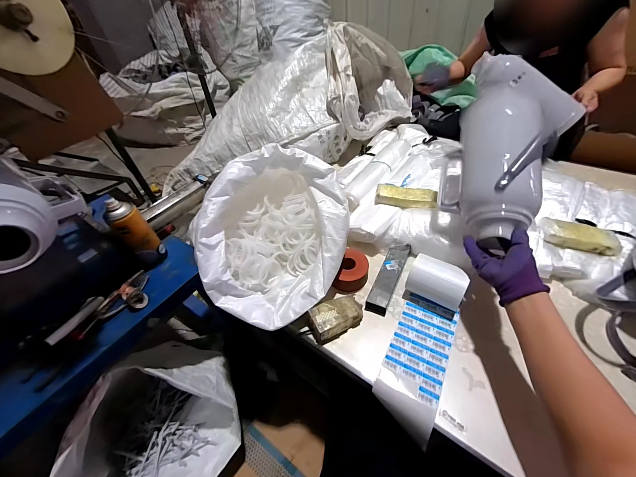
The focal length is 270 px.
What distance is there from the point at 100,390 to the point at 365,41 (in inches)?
58.55

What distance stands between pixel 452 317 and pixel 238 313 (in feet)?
1.481

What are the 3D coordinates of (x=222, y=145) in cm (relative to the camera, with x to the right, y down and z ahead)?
(-33.1, -32.5, 93.1)

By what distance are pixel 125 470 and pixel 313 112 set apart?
1193 millimetres

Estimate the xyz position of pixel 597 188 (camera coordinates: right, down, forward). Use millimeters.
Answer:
(764, -136, 733)

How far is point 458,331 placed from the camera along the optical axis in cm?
55.1

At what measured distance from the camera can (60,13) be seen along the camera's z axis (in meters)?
0.398

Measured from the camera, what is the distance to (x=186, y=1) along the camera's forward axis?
1.380 meters

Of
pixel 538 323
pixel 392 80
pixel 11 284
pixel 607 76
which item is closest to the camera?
pixel 538 323

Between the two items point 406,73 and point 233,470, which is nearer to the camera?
point 233,470

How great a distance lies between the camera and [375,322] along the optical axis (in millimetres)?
584

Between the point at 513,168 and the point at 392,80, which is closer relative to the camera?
the point at 513,168

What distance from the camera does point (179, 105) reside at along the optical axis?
238.3cm

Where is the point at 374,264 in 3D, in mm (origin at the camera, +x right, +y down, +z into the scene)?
(143, 66, 676)

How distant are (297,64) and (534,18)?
0.850 meters

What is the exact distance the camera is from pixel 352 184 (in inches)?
30.74

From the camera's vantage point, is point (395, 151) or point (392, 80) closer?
point (395, 151)

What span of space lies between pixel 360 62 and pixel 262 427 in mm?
1571

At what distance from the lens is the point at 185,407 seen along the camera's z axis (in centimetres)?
80.8

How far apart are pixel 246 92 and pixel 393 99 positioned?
743 millimetres

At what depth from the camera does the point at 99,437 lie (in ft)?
2.832

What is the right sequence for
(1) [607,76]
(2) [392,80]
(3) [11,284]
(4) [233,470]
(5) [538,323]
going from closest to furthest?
(5) [538,323], (3) [11,284], (4) [233,470], (1) [607,76], (2) [392,80]

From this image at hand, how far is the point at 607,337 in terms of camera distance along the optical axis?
51.0 cm
